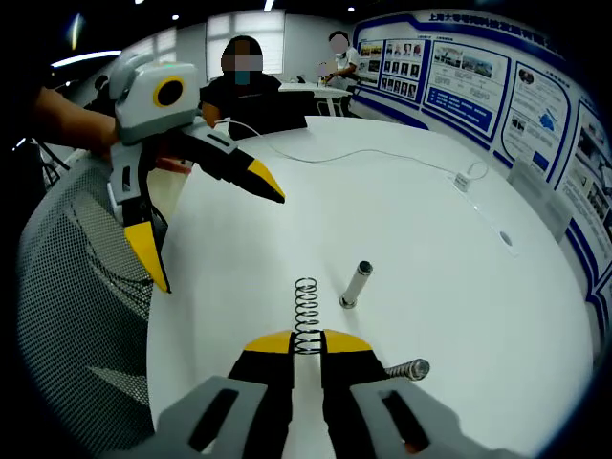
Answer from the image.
How far does the upright pin located at (355, 285) sit from the spot at pixel (343, 84)? Tell me briefly.
Close to 272.7 centimetres.
How far does the spot at pixel (251, 247) sit from the spot at pixel (154, 289)? Tell me briefly.
Close to 12.7 centimetres.
How far does the spot at pixel (172, 262) sit from the spot at pixel (426, 316)? Tell me briefly.
Close to 28.7 centimetres.
How far does the spot at pixel (200, 218) sit from the spot at pixel (422, 119)? Tell me briefly.
Close to 302.7 centimetres.
In terms of distance to the camera, which is greater: the spot at pixel (422, 119) or the upright pin located at (355, 285)? Tell me briefly.
The spot at pixel (422, 119) is deeper.
Estimate the distance between the camera and the spot at pixel (154, 289). Tell me briefly.
About 16.7 centimetres from the camera.
Which sits further from the lens, the spot at pixel (343, 84) or the spot at pixel (172, 262)? Tell me briefly.
Probably the spot at pixel (343, 84).
What's the depth of the spot at pixel (200, 218) in this frame? Tell me briefly.
It's about 24.7 centimetres away.
